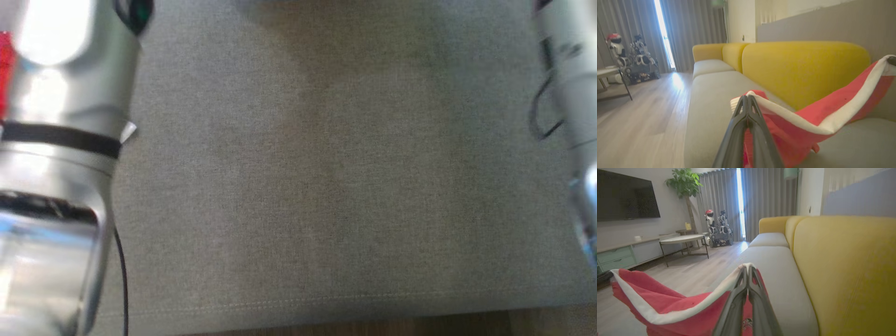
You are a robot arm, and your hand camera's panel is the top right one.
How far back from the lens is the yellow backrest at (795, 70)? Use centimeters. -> Maybe 64 cm.
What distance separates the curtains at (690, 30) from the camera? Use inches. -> The curtains at (690, 30) sits about 119 in away.
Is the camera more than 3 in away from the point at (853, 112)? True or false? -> true
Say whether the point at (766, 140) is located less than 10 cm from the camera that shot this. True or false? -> true
